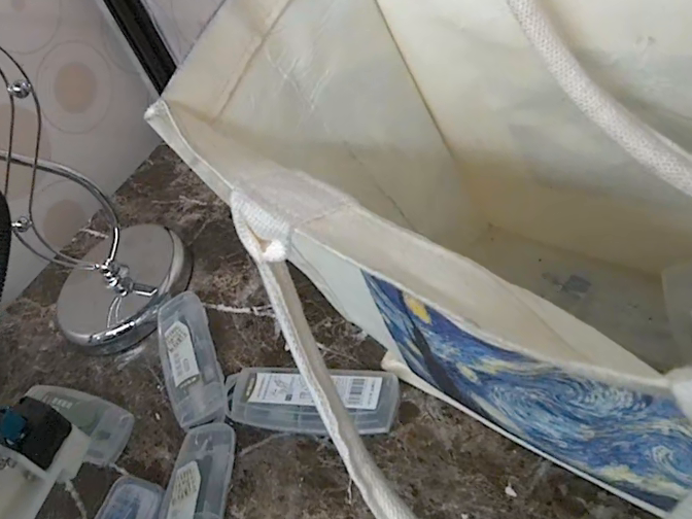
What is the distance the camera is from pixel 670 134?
0.348 m

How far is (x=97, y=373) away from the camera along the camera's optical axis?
620 mm

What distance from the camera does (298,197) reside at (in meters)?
0.258

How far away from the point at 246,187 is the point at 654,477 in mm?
205

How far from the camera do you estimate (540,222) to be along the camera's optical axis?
19.36 inches

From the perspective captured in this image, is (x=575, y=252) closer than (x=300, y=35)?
No

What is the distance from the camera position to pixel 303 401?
0.502 meters

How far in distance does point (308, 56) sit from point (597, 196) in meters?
0.196

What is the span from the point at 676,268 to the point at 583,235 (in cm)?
6.0

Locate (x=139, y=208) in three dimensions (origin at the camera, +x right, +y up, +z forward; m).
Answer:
(-0.239, 0.055, 0.767)

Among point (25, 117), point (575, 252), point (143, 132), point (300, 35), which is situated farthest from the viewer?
point (143, 132)

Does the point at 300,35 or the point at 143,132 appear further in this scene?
the point at 143,132

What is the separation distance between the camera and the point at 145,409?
0.572m

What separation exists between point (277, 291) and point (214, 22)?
13.2 centimetres

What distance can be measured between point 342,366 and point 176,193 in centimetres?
32.8

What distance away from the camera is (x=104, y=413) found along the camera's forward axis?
0.561 meters

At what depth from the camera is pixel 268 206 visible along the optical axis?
0.823ft

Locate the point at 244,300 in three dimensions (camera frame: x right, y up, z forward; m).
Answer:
(-0.094, -0.033, 0.617)

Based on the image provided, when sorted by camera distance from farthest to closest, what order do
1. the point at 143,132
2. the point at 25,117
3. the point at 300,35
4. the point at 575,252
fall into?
the point at 143,132
the point at 25,117
the point at 575,252
the point at 300,35

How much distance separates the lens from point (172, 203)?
29.61 inches

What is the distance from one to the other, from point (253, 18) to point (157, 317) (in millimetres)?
358

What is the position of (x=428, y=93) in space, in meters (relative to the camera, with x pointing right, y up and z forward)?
(0.048, 0.095, 0.424)
